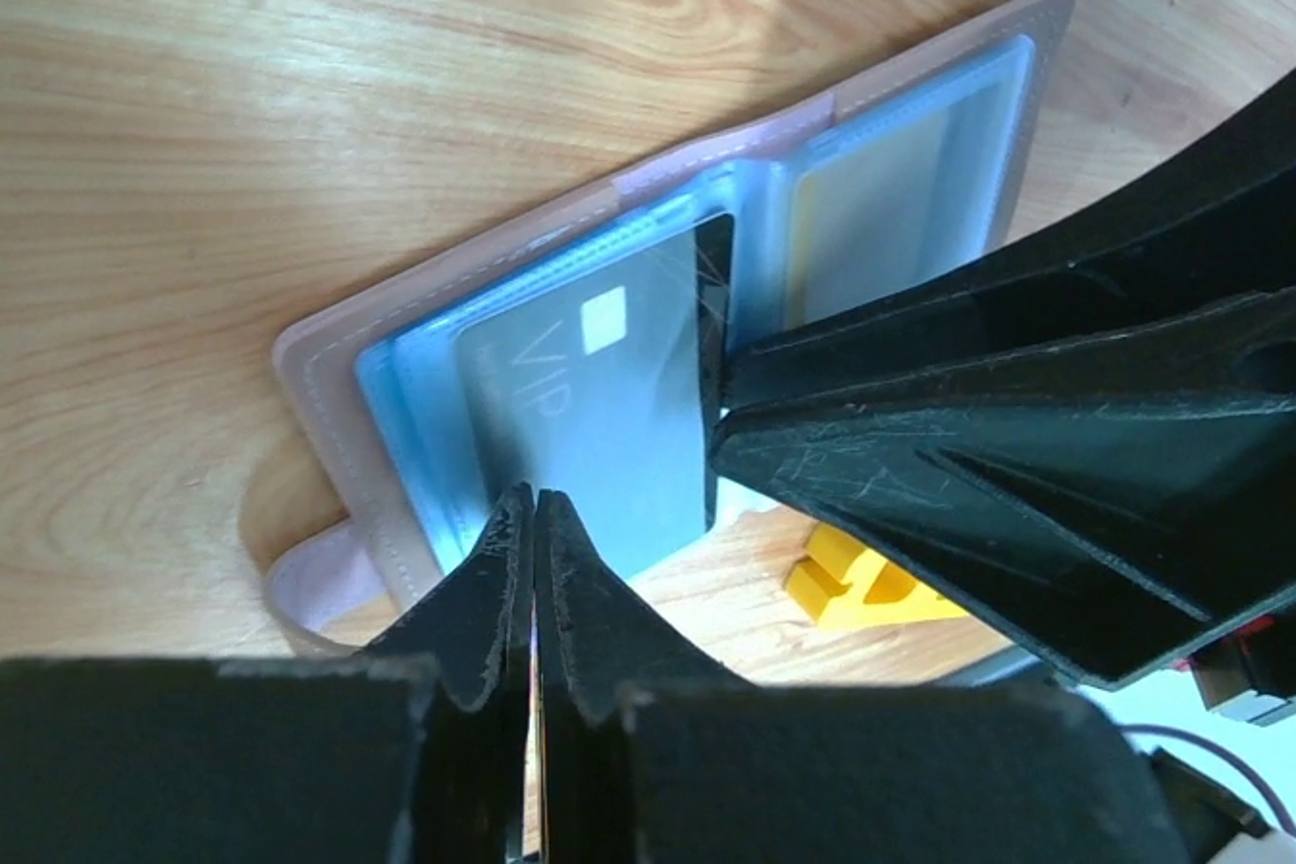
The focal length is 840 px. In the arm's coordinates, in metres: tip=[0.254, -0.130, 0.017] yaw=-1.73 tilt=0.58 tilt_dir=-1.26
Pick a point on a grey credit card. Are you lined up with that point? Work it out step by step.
Grey credit card: pixel (592, 364)
Spot straight below the gripper: (502, 468)
Error right in the picture ≈ 0.012 m
Error up in the picture ≈ 0.026 m
Picture right, in the arm's axes = (cos(yaw), sin(yaw)) = (cos(-1.73), sin(-1.73)) = (-0.159, -0.987)
Picture up, in the arm's axes = (-sin(yaw), cos(yaw)) = (0.987, -0.159)
Move = error right * picture right + error up * picture up = 0.012 * (-0.159, -0.987) + 0.026 * (0.987, -0.159) = (0.024, -0.016) m
Goal = tip + move = (0.254, -0.130) + (0.024, -0.016) = (0.278, -0.146) m
Length of the move = sqrt(0.024^2 + (-0.016)^2) = 0.029 m
Lined up (within 0.02 m)? 0.029 >= 0.02, so no
